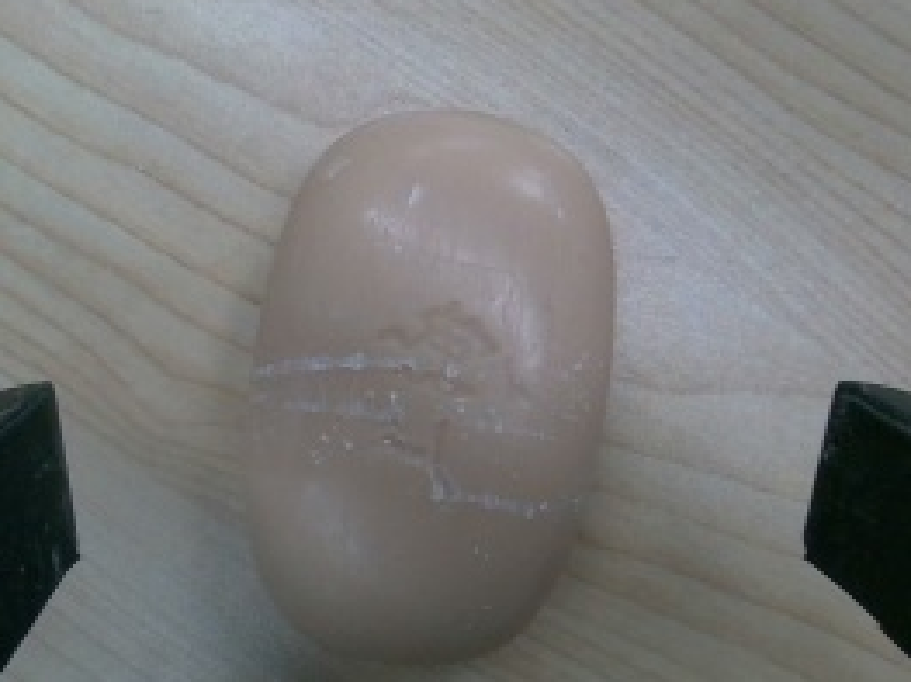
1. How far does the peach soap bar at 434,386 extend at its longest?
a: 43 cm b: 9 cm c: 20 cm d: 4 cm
b
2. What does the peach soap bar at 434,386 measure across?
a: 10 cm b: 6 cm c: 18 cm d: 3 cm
b
